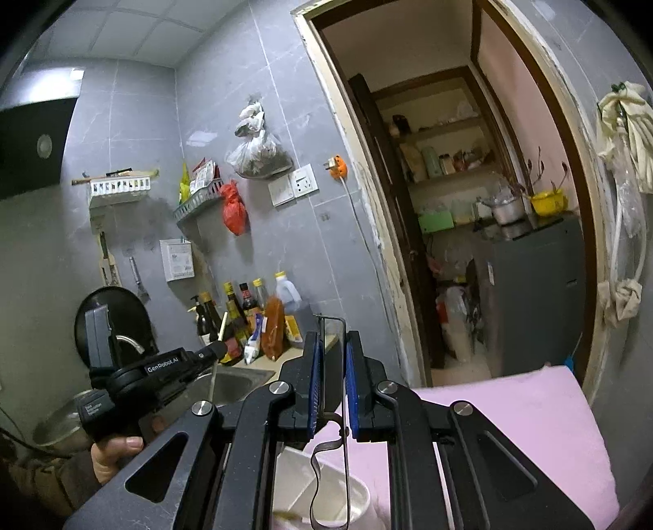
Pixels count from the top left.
closest to lens, the white utensil holder at pixel (326, 489) or the open doorway at pixel (469, 203): The white utensil holder
the pink table at pixel (509, 415) depth (from camera): 264 millimeters
distance from camera to the point at (238, 215): 810 millimeters
deeper of the point at (366, 63) and the point at (315, 305): The point at (366, 63)
farther one between the point at (263, 221) and the point at (201, 358): The point at (263, 221)
the point at (234, 324) z-depth: 864 millimeters
